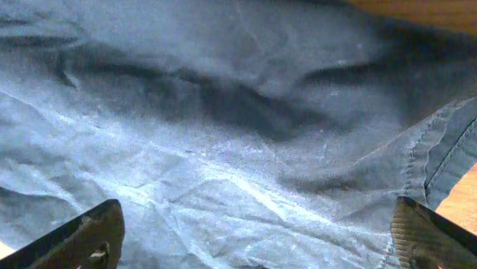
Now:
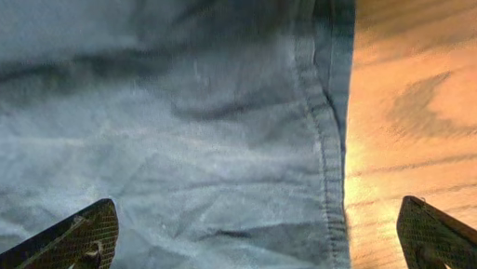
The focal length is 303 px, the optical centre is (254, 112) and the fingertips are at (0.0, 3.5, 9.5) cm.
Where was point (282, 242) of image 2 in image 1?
out of view
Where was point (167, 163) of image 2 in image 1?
[233, 190]
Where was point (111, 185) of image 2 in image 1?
[168, 190]
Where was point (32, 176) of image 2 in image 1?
[94, 154]
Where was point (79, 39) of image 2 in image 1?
[193, 55]
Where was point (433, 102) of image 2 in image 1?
out of view
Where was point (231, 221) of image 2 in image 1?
[275, 261]
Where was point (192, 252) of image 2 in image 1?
out of view
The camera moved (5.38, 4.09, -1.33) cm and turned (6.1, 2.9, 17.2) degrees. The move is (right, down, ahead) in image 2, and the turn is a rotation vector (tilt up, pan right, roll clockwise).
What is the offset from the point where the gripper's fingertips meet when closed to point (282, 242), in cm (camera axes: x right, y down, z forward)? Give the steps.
In image 1: out of view, so can't triangulate
Depth by eye ≈ 21.1 cm
Right of the camera = (x - centre x) × depth / focal length = (282 - 254) × 21.1 / 303 = 1.9 cm
Down from the camera = (y - centre y) × depth / focal length = (242 - 112) × 21.1 / 303 = 9.1 cm
From the fingertips = (right, down, depth) - fingertips = (1.9, 9.1, 21.1) - (0.0, 3.5, 9.5) = (1.9, 5.6, 11.6) cm
Between the fingers? no
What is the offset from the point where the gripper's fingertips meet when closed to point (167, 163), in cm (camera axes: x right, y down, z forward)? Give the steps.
In image 1: (233, 190)
Lens distortion: small
Without the rotation = (233, 190) rotated by (-6.1, -2.9, -17.2) degrees = (247, 231)
Parallax in x = 247 - 167 = 80 px
Pixels from centre = 247 - 254 = -7 px
Depth = (focal length × move right - pixels from centre × move ahead) / parallax = (303 × 5.38 - (-7) × (-1.33)) / 80 = (1630.14 - 9.31) / 80 = 1620.83 / 80 = 20.3 cm
Right of the camera = (x - centre x) × depth / focal length = (167 - 254) × 20.3 / 303 = -5.8 cm
Down from the camera = (y - centre y) × depth / focal length = (163 - 112) × 20.3 / 303 = 3.4 cm
From the fingertips = (right, down, depth) - fingertips = (-5.8, 3.4, 20.3) - (0.0, 3.5, 9.5) = (-5.8, -0.1, 10.8) cm
Between the fingers? no
